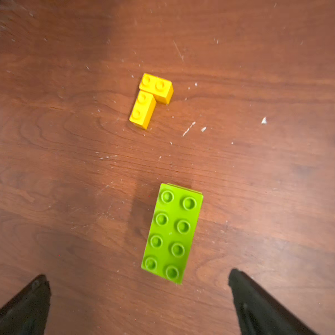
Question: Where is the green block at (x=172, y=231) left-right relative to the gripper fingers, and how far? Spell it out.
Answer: two centimetres right

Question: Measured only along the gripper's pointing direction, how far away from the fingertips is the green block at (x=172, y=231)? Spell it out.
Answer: four centimetres

